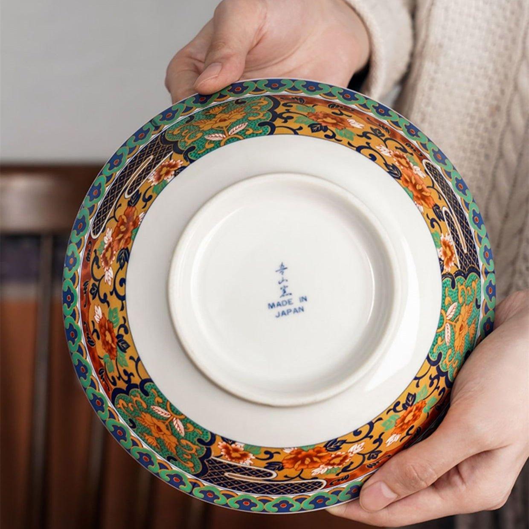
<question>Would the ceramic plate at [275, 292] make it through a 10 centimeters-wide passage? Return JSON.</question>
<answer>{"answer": false}</answer>
